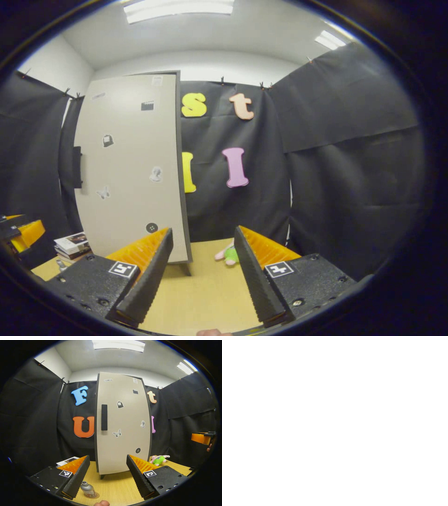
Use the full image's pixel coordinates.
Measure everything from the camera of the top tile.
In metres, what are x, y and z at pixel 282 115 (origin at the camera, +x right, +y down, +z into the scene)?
(0.415, -0.399, 0.921)

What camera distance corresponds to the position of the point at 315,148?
0.714 m

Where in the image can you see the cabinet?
(131, 163)

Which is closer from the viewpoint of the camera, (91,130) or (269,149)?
(91,130)

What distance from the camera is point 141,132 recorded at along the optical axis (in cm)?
29.2

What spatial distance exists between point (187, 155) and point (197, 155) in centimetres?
5.9

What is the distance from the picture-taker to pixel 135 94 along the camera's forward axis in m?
0.287

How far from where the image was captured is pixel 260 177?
3.268ft

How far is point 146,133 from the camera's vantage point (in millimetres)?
297

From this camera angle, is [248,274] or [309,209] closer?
[248,274]

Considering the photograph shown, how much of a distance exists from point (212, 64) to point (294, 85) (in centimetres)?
73.8

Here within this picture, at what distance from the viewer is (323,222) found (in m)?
0.649

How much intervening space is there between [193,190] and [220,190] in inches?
6.69

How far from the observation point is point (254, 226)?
979 mm

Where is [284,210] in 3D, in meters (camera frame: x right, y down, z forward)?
(0.449, 0.341, 0.986)

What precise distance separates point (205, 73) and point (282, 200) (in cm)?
124.9

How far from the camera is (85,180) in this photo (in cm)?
23.4

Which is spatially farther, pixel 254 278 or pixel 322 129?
pixel 322 129
